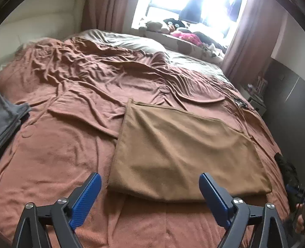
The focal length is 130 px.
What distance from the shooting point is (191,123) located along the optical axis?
1.394 ft

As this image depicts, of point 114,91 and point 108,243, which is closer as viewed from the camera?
point 108,243

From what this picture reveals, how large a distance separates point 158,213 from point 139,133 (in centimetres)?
20.2

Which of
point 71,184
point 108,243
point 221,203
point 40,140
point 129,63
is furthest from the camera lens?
point 129,63

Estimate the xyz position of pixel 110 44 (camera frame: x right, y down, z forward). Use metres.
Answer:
(-0.288, -0.563, 0.764)

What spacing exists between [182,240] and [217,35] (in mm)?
2600

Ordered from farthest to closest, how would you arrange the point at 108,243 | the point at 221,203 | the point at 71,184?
the point at 71,184, the point at 108,243, the point at 221,203

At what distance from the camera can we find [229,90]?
80.4 centimetres

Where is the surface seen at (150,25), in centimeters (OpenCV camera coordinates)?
(-1.2, -113.0, 118.7)

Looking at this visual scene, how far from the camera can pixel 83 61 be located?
555mm

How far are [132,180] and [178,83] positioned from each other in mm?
519

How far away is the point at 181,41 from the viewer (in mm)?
1305

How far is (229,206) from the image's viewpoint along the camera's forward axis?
6.2cm

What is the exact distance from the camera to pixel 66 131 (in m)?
0.283

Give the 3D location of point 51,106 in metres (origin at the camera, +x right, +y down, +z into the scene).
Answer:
(-0.328, -0.067, 0.331)

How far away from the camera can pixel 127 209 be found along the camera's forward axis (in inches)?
7.66

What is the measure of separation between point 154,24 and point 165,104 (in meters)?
1.274

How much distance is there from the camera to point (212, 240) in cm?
16.4

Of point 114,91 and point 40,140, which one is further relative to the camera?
point 114,91

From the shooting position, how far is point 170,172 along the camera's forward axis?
0.273m

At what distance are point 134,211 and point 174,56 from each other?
4.160 feet

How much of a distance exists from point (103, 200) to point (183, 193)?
0.529ft
